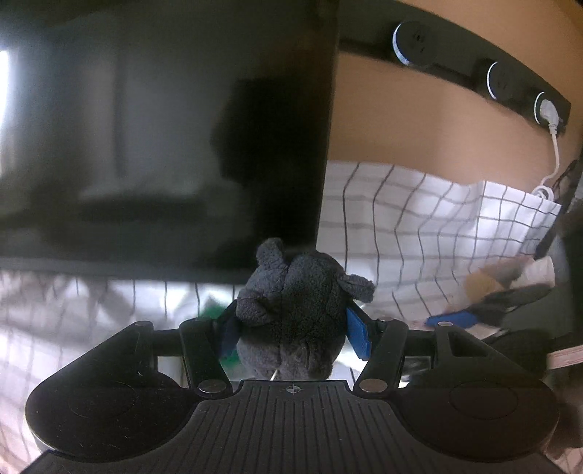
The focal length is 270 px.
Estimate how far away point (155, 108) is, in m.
0.148
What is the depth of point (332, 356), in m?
0.114
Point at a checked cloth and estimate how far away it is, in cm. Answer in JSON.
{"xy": [419, 226], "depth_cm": 35.6}
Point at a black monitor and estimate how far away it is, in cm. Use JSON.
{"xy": [164, 128], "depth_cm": 15.7}
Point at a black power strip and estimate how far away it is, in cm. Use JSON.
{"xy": [492, 73], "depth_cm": 23.2}
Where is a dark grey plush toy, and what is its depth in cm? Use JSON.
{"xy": [295, 310], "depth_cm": 11.7}
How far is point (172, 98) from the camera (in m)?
0.148
